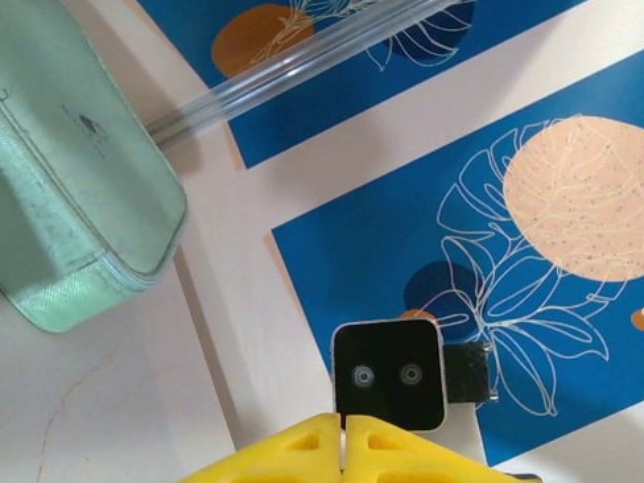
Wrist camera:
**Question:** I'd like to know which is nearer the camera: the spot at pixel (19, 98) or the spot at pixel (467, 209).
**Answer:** the spot at pixel (19, 98)

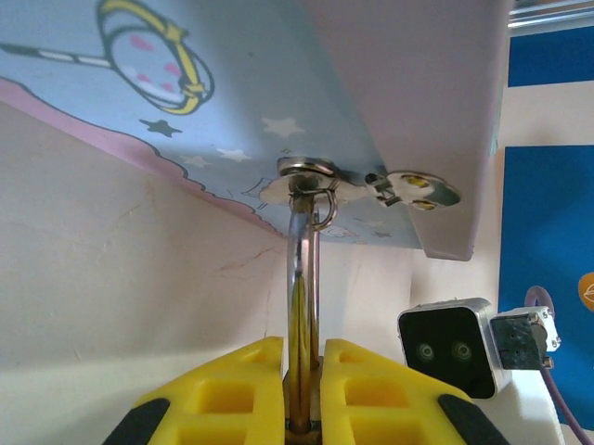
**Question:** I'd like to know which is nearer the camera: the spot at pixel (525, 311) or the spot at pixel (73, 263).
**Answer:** the spot at pixel (73, 263)

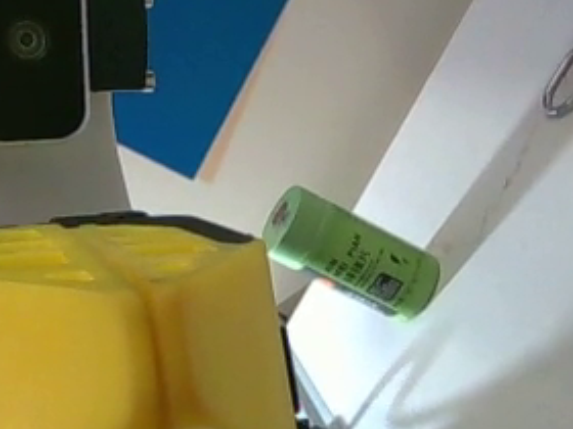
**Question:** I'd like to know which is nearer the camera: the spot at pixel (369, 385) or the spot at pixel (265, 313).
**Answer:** the spot at pixel (265, 313)

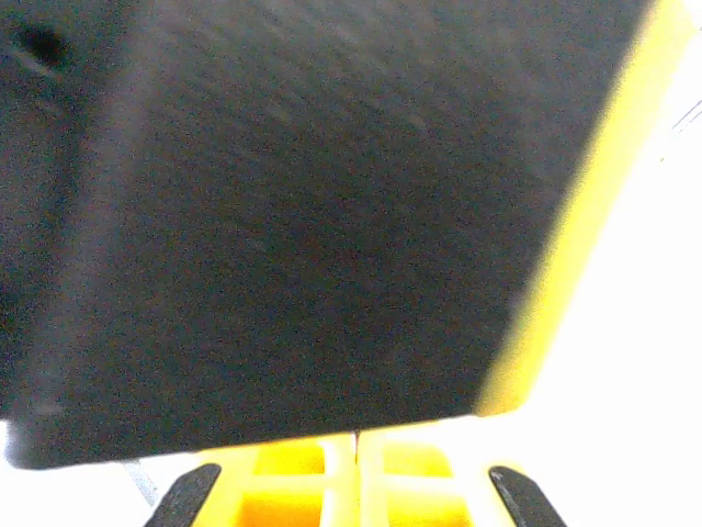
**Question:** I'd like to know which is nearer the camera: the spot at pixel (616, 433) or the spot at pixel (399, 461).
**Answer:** the spot at pixel (399, 461)

